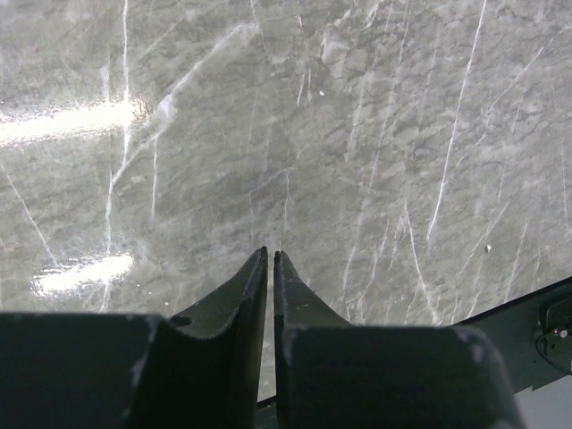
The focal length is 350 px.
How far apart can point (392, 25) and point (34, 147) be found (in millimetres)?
289

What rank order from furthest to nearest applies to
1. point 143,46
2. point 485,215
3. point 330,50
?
point 485,215, point 330,50, point 143,46

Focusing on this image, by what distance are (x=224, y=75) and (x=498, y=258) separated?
0.336m

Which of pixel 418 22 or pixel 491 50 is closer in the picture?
pixel 418 22

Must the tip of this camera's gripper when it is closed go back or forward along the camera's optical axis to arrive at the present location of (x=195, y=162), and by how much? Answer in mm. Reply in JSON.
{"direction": "forward", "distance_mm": 113}

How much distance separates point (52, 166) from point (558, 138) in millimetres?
477

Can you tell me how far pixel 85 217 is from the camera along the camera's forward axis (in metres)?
0.246

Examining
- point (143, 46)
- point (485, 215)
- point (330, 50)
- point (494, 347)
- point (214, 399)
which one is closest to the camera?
point (214, 399)

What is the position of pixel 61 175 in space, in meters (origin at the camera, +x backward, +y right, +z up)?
(-0.237, -0.153, 0.028)

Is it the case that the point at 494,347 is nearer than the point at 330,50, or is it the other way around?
the point at 330,50

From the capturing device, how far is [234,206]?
10.93 inches

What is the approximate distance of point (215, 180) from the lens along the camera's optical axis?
270 millimetres

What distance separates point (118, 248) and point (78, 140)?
8.0 centimetres

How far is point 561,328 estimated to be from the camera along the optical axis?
16.25 inches

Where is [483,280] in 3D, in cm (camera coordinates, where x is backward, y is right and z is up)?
(-37.5, 21.5, -6.9)

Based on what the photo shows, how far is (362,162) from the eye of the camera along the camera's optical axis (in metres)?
0.306

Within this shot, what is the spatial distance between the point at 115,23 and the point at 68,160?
9.7 centimetres

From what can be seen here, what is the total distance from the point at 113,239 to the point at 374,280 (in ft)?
0.751

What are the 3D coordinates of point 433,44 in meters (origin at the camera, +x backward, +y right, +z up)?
(-0.308, 0.133, 0.153)

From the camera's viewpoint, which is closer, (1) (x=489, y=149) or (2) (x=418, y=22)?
(2) (x=418, y=22)

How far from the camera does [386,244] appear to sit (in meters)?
0.329

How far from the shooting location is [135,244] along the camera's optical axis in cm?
26.0

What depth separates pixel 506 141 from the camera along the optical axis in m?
0.353

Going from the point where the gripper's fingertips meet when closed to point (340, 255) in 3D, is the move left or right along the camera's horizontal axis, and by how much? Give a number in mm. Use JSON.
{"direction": "right", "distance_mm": 56}

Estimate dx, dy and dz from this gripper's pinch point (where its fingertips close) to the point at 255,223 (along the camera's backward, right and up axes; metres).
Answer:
(-0.136, -0.018, 0.012)

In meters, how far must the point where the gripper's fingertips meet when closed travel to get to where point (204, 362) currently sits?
0.102

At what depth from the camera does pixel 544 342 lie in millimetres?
415
